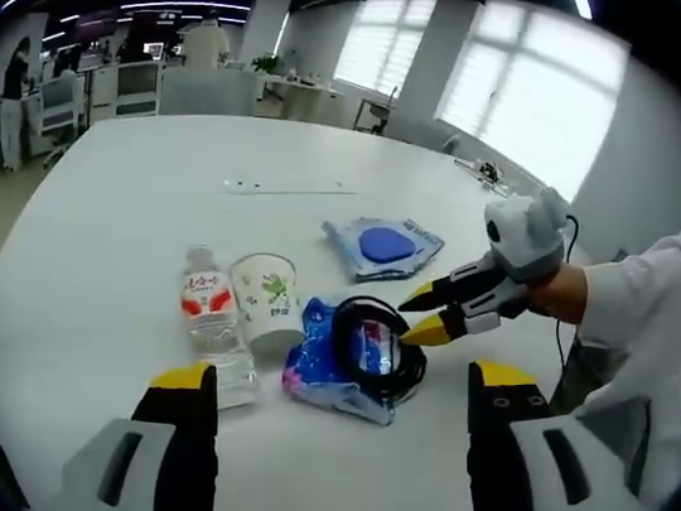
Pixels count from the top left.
Prompt: Camera distance of the thin pale strip at (290, 187)? Roughly is fine.
Response: The thin pale strip at (290, 187) sits about 20in away.

Prompt: For this photo, is the surface at (216, 210) or the blue packet at (325, 374) closer to the camera?
Response: I'd say the blue packet at (325, 374).

Prompt: Report the depth difference of the surface at (522, 75) with respect to the surface at (399, 169). Roughly is fine.
Response: Close to 30in.

Prompt: which is nearer, the paper cup at (265, 299) or the surface at (386, 289)
Response: The paper cup at (265, 299) is closest.

Prompt: I need to know which of the surface at (507, 115) and the surface at (452, 225) is farther from the camera.
Response: It would be the surface at (507, 115).

Prompt: So how far is the blue packet at (325, 374) from the thin pale strip at (290, 187)? Roughly is fine.
Response: 15in

